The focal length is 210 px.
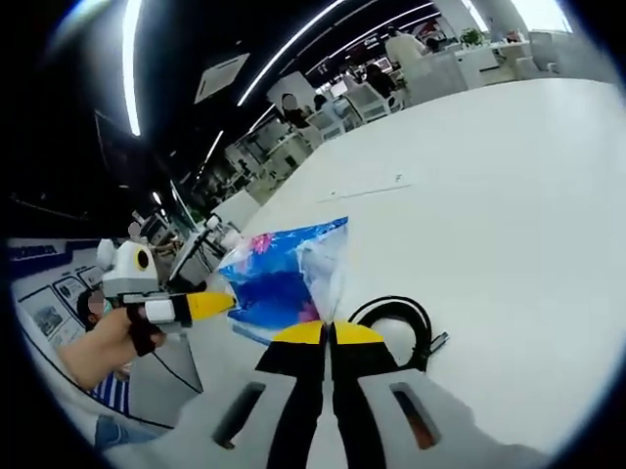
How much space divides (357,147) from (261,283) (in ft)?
2.320

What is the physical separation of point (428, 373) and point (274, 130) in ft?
18.951

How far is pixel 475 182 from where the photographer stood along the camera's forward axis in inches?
10.29

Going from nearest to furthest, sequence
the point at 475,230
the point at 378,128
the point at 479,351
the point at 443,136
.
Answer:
the point at 479,351 → the point at 475,230 → the point at 443,136 → the point at 378,128

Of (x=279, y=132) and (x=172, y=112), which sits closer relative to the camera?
(x=172, y=112)

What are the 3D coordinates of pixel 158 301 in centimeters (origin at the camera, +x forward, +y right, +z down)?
(14.4, -16.0, 7.0)

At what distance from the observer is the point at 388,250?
0.296 m

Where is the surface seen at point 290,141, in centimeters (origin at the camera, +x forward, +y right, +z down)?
(416.1, -71.0, -191.7)

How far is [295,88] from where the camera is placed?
4625 millimetres

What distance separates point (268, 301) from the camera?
16.9 centimetres

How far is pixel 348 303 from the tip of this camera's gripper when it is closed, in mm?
154

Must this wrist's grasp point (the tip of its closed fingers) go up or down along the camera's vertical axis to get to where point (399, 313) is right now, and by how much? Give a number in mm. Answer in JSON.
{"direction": "down", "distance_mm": 38}

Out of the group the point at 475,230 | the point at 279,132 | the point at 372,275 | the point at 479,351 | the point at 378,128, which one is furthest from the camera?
the point at 279,132

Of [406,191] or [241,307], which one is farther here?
[406,191]

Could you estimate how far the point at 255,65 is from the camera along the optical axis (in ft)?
10.273

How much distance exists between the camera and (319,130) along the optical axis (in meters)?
3.009

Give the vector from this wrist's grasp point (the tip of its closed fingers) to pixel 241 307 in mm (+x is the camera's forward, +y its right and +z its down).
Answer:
(55, -93, 22)

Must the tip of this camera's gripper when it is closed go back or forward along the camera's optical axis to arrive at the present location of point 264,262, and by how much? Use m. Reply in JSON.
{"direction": "forward", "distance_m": 0.046}

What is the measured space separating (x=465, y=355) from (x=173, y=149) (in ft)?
18.171

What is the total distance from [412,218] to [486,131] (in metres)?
0.303

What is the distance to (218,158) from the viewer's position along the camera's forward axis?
473.7 centimetres

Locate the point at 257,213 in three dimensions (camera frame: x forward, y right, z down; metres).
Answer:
(0.951, -0.315, -0.076)

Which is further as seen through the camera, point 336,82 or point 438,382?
point 336,82

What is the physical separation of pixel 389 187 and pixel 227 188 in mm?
5368

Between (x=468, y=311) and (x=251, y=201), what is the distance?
238.3cm

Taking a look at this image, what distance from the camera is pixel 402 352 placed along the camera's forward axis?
17.7 centimetres

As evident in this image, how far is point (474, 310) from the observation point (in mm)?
156
